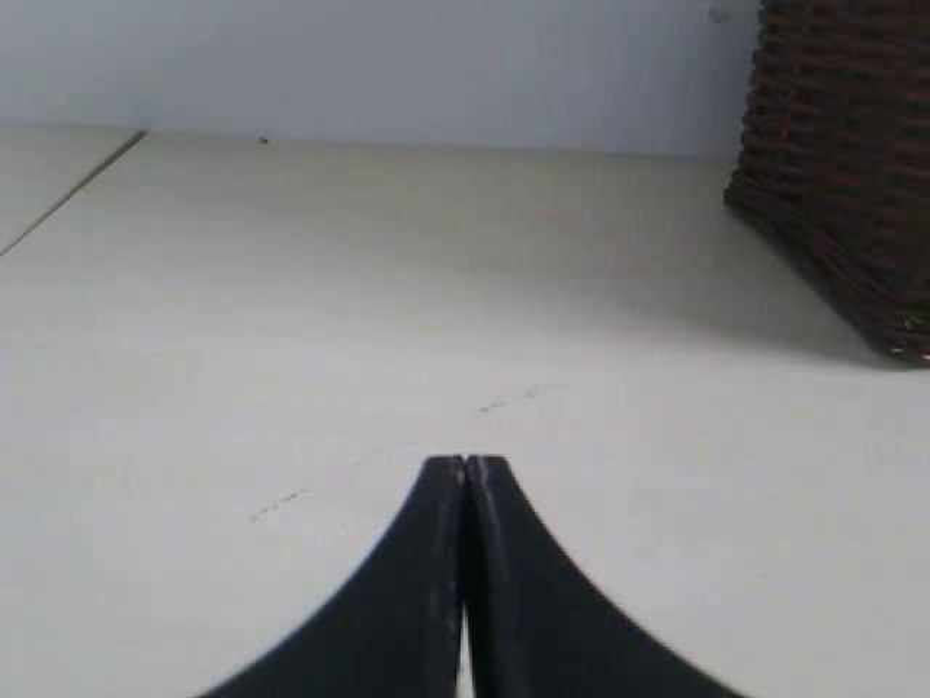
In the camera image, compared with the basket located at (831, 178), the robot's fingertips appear lower.
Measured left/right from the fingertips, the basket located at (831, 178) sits 9.0 inches right.
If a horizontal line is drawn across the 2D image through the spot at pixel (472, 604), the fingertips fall above it.
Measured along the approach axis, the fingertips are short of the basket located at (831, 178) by 13.8 inches.
